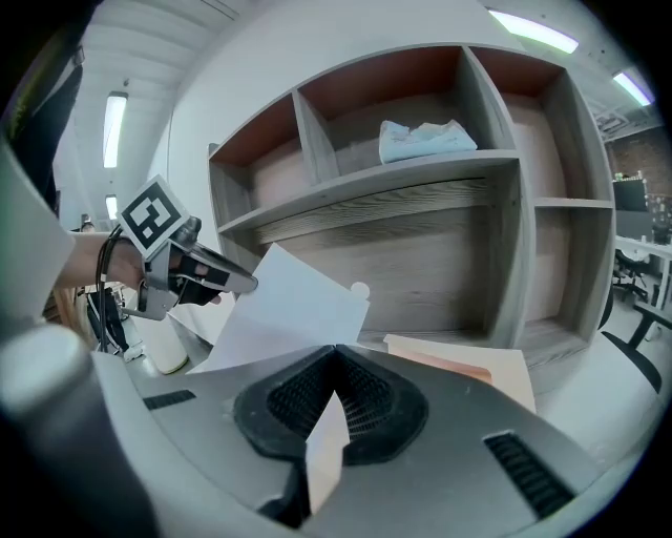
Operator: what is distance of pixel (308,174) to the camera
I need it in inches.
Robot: 9 in
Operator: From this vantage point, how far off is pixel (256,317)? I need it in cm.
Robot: 21 cm
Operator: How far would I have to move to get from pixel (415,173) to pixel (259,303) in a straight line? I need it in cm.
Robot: 30 cm
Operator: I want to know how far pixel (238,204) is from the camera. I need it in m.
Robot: 0.41 m
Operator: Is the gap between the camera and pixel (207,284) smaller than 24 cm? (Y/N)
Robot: Y
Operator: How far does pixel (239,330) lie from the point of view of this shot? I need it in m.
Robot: 0.20 m
